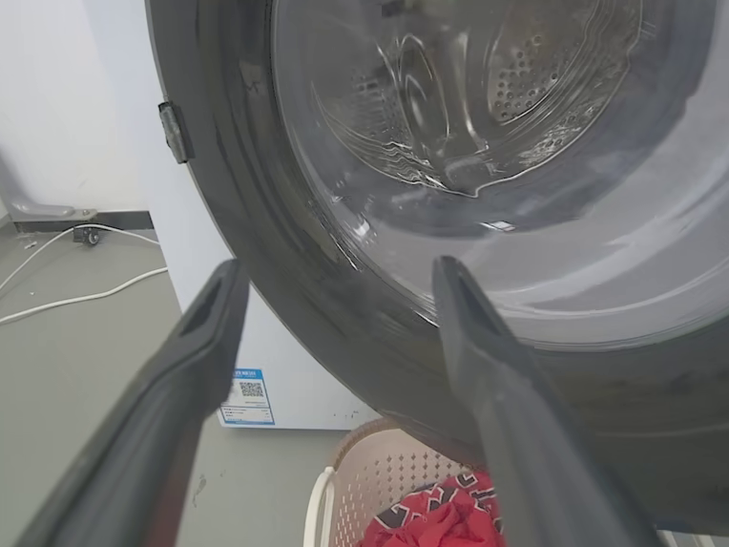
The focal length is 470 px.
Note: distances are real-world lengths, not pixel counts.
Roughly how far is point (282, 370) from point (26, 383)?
529mm

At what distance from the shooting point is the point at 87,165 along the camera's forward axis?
42.16 inches

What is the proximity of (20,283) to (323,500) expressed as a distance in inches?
37.69

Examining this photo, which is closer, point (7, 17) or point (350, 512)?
point (350, 512)

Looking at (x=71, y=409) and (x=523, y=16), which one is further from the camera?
(x=71, y=409)

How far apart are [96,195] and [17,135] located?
0.217 meters

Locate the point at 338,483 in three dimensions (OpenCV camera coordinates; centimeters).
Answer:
(-2.6, 20.2, 46.0)

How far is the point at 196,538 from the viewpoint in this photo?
56.0 cm

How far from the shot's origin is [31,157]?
1.062 metres

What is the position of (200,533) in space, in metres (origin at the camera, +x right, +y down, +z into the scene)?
(-0.197, 0.311, 0.565)

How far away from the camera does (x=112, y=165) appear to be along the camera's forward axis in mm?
1069

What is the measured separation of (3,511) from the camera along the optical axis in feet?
1.954

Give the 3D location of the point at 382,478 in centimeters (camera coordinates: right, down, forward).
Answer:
(1.8, 22.4, 52.5)

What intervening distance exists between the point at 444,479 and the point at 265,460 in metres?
0.244

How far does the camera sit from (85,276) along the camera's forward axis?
1.019 m

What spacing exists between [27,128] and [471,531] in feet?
3.928

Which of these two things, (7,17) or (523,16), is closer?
(523,16)

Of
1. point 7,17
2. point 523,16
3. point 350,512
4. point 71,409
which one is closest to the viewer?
point 523,16

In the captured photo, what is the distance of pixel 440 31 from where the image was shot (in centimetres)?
36.7

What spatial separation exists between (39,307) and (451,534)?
0.912 meters

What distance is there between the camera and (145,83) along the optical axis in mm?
357

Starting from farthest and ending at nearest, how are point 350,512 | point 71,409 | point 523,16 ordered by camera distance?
point 71,409 → point 350,512 → point 523,16

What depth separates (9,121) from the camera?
1013mm
